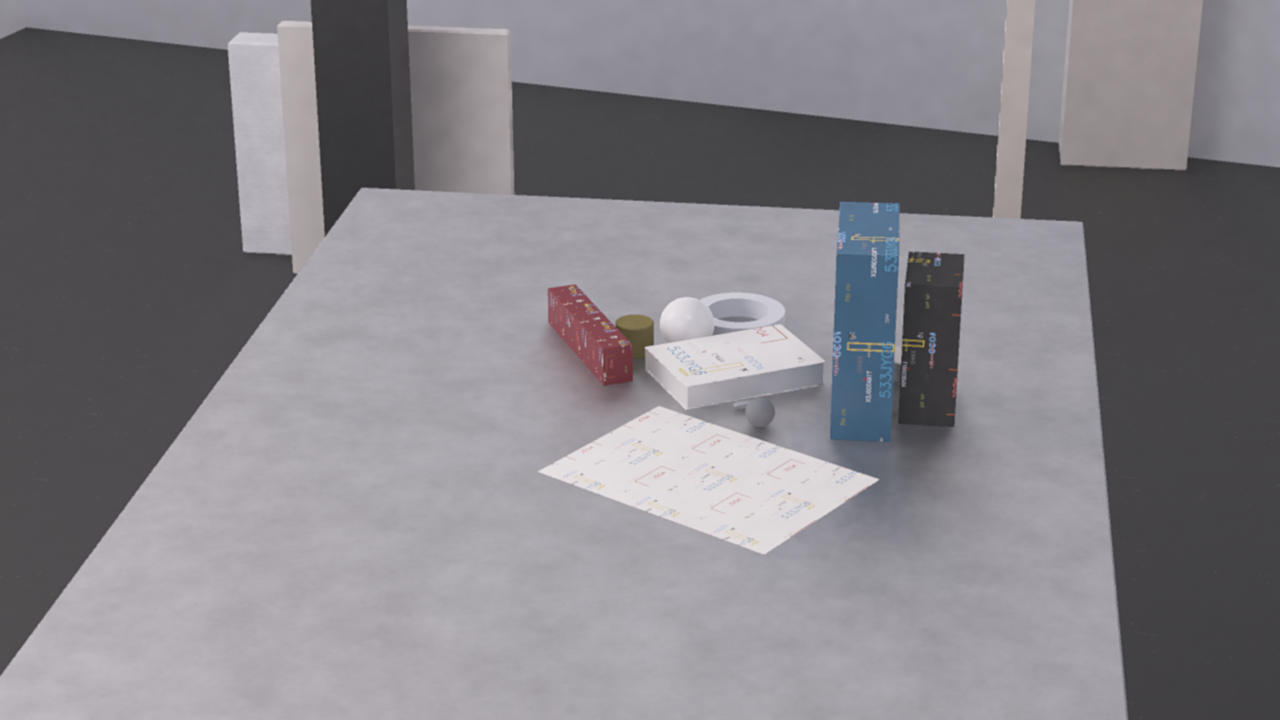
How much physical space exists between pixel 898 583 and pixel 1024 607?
125mm

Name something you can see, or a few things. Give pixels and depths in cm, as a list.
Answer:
- ball (760,412): 257.8 cm
- cylinder (637,332): 275.4 cm

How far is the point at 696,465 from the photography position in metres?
2.511

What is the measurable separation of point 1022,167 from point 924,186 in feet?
3.513

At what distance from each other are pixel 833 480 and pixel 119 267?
2.831 meters

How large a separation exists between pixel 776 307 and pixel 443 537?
65.7 cm

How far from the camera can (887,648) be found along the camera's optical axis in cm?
216.4

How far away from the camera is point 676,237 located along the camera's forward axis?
3138 mm

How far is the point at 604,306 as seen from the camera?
291.8cm

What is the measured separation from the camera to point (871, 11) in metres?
5.754

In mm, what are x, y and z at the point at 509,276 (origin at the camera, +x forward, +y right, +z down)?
(3010, -168, -108)

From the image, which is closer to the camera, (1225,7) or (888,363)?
(888,363)

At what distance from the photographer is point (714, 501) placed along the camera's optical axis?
243.4 centimetres

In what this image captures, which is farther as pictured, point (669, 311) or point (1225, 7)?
point (1225, 7)

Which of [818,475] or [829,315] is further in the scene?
[829,315]

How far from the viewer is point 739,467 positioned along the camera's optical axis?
2.506 metres

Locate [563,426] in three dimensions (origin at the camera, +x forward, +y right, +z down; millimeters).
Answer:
(2600, -85, 74)

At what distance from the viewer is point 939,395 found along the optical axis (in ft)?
8.476
